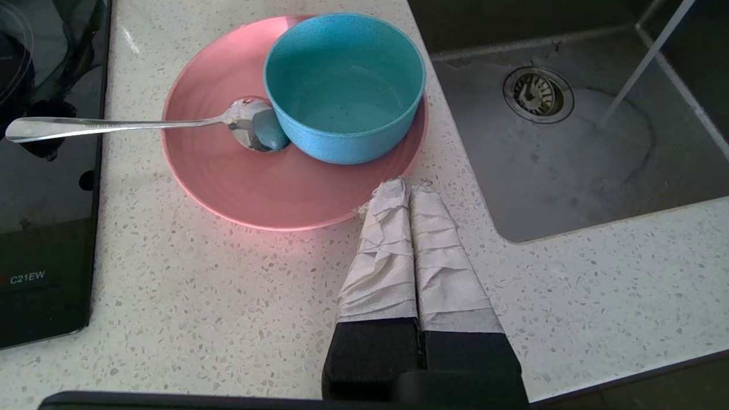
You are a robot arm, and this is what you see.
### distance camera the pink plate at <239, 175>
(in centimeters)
It's roughly 27.5 centimeters from the lens.

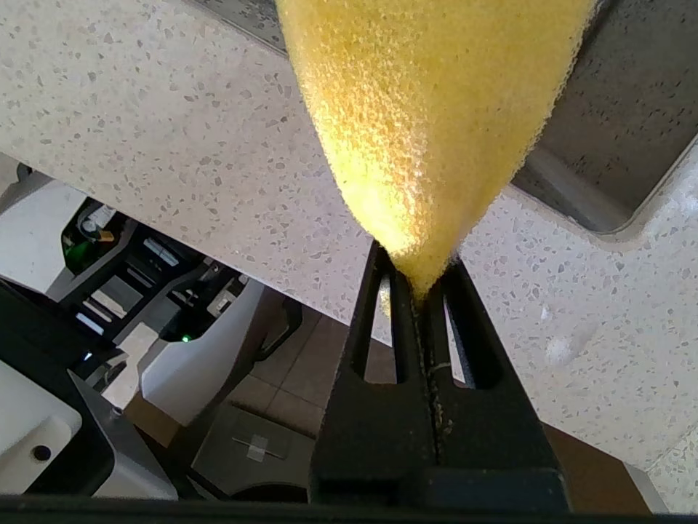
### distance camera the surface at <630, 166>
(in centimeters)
It's roughly 24.8 centimeters from the lens.

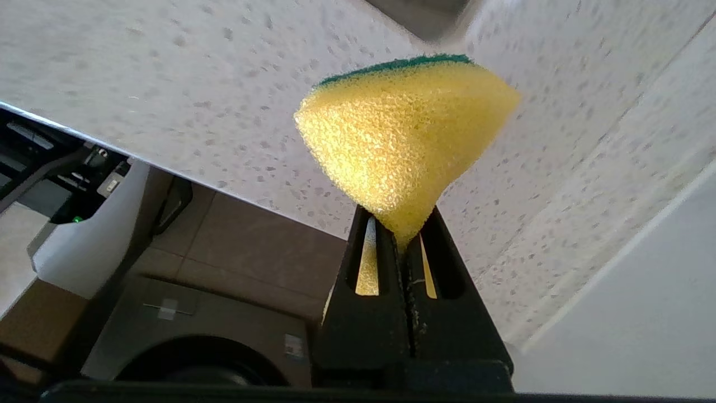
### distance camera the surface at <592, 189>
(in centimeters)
It's roughly 18.7 centimeters from the lens.

